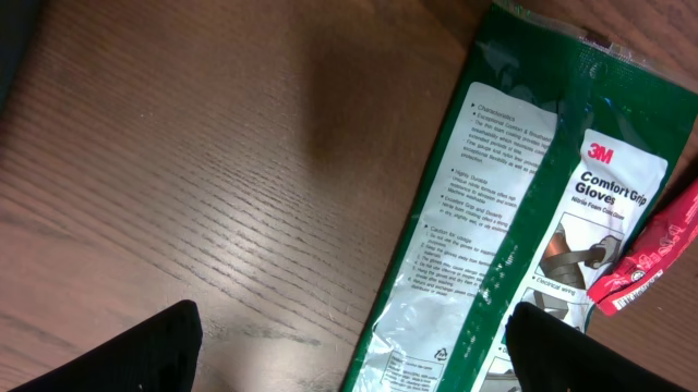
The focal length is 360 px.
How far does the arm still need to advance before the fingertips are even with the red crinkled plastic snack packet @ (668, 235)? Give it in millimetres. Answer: Approx. 101 millimetres.
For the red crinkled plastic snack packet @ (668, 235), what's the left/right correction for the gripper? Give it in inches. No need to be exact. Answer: Roughly 7 inches right.
